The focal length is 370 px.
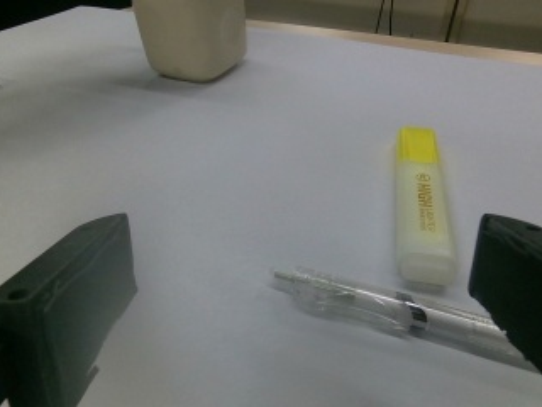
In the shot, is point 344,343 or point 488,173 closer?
point 344,343

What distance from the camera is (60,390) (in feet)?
0.199

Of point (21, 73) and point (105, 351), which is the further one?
point (21, 73)

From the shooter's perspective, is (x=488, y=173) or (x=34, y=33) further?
(x=34, y=33)

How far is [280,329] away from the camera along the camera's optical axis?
0.488ft

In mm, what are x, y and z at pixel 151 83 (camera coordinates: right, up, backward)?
(-113, 113, -345)

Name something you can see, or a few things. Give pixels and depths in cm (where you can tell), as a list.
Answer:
- clear pen [381,306]
- yellow highlighter [424,204]: 18.0 cm

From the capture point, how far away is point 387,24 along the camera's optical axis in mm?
1368

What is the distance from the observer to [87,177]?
237 millimetres

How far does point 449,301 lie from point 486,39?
1.455m

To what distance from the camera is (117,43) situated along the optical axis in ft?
1.453

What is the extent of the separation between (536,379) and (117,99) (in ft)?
1.104

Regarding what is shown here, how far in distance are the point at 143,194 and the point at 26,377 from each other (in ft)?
0.556

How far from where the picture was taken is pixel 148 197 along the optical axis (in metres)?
0.218

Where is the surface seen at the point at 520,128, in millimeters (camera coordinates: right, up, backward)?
(175, 53, -258)

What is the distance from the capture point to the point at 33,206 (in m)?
0.217

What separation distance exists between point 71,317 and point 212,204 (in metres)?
0.148

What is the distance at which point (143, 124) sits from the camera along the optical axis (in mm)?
286
